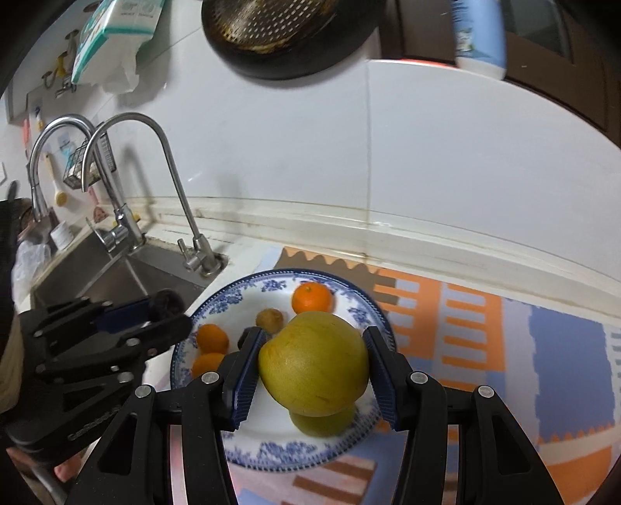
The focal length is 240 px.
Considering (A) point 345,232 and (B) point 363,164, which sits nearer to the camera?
(B) point 363,164

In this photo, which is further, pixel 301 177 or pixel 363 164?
pixel 301 177

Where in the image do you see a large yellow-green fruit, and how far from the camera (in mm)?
(314, 365), 81 mm

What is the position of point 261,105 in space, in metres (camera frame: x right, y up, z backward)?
(-0.065, 0.200, -0.242)

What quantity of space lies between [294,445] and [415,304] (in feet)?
0.611

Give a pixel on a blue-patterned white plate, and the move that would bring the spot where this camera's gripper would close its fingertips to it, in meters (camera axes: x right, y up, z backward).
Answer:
(271,455), offset (-0.033, -0.102, -0.006)

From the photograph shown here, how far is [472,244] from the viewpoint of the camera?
248 mm

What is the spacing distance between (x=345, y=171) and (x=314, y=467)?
0.292 m

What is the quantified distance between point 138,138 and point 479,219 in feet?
2.032

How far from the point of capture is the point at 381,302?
25.3cm

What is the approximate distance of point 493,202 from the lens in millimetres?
207

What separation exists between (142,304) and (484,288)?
35.4 centimetres

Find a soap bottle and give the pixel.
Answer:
[479,35]

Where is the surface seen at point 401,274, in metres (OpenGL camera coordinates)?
(0.105, -0.009, -0.274)

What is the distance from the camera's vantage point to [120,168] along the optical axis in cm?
43.7

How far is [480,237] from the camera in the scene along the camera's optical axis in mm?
239

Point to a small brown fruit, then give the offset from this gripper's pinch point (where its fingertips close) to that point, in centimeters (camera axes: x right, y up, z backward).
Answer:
(269, 319), offset (-4.3, -1.3, -9.2)

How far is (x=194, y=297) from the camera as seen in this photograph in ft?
1.007

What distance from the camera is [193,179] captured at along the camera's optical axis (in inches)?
14.53

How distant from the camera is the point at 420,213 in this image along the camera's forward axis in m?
0.260

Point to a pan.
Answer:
(280, 35)

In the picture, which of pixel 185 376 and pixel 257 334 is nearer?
pixel 257 334
